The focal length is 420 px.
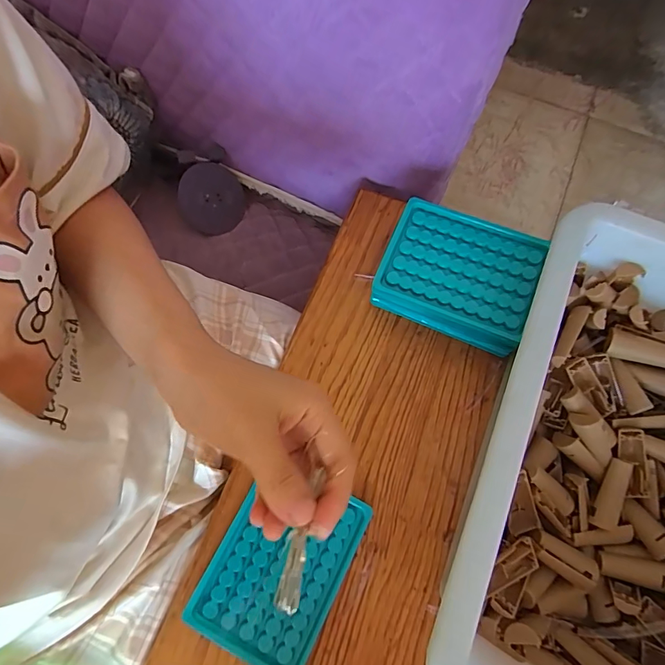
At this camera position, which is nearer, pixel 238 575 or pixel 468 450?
pixel 238 575

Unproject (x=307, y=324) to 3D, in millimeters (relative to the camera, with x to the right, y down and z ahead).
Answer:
(-24, -7, 390)

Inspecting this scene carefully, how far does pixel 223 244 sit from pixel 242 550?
1.109 feet

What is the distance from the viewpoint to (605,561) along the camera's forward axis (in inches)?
11.67

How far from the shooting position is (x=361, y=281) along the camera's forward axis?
0.405 m

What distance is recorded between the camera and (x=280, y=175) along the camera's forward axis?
1.640ft

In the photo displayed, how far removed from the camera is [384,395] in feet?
1.214

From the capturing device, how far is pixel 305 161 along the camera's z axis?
46.4cm

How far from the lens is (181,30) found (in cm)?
39.0

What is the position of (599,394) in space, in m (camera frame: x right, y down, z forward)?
(0.192, 0.045, 0.304)

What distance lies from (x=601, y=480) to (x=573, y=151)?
100.2 cm

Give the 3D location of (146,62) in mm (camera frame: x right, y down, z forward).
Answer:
(-195, -283, 441)

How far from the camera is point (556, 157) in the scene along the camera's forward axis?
1.032 m

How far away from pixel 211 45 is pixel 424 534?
0.470m

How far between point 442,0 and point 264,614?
46.0cm

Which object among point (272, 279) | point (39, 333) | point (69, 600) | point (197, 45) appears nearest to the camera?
point (39, 333)

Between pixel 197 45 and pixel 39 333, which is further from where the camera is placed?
pixel 197 45

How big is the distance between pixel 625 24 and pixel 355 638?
5.032 ft

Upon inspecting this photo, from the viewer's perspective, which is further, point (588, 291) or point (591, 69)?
point (591, 69)

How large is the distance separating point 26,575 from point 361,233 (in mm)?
357

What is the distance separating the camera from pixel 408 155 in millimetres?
404

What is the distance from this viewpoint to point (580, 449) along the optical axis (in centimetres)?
29.4

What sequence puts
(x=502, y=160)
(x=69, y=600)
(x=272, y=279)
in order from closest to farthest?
(x=69, y=600)
(x=272, y=279)
(x=502, y=160)
